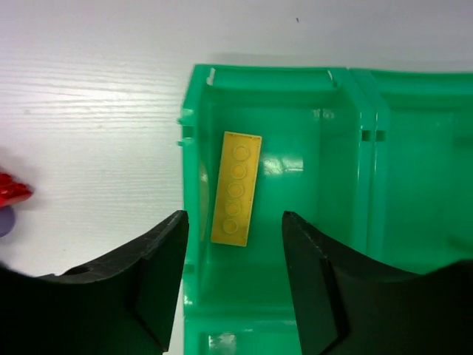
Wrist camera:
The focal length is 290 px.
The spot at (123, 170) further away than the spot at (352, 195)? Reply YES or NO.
YES

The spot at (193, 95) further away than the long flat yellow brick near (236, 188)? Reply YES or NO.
NO

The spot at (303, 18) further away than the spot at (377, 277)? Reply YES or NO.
YES

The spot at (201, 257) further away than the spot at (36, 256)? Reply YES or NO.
NO

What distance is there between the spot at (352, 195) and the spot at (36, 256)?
0.275 m

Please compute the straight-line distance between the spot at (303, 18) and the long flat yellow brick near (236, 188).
0.159 m

